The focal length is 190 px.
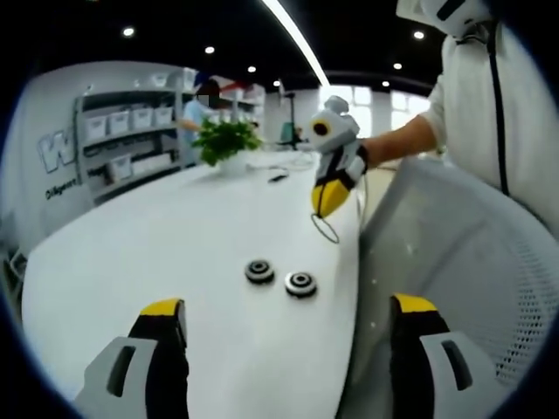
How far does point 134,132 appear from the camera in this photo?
144.6 centimetres

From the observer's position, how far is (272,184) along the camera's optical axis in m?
0.719

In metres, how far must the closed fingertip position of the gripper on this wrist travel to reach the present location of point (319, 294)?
0.135

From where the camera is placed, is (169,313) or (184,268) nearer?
(169,313)

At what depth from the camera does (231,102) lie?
10.264 feet

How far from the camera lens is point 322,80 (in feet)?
12.759

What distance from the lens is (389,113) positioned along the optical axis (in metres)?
3.949

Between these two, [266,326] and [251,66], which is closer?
[266,326]

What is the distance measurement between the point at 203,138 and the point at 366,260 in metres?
0.842

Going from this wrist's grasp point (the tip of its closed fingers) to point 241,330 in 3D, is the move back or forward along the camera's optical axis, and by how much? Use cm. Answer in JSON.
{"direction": "forward", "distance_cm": 6.5}

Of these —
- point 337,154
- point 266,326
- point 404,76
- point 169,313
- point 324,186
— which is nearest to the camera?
point 169,313

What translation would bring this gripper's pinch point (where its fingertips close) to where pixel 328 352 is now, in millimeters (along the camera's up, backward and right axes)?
(-88, -37, 43)

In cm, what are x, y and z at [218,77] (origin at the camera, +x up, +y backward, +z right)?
(292.6, -302.2, -142.1)

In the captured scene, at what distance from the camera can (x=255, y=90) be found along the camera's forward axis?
378.4 cm

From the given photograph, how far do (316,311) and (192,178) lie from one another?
0.965 m

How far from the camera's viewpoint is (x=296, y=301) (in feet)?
0.732

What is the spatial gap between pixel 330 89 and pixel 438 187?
5450 millimetres

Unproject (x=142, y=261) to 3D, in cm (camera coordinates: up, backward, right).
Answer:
(-9.5, -28.1, -28.2)

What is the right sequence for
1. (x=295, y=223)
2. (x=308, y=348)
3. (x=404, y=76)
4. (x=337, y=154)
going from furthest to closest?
(x=404, y=76) > (x=295, y=223) > (x=337, y=154) > (x=308, y=348)

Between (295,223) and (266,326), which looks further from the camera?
(295,223)

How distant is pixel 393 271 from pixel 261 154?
1.627 m

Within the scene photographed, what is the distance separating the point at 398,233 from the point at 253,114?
4.629 metres

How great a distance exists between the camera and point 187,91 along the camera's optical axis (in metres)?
1.965

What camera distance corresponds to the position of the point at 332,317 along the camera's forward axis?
0.644 feet

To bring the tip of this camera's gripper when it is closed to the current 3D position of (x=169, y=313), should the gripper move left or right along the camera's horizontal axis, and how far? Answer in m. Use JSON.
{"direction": "left", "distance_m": 0.064}

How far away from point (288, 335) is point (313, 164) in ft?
3.473

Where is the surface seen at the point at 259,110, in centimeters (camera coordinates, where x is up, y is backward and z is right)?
(265.7, -424.6, -64.9)
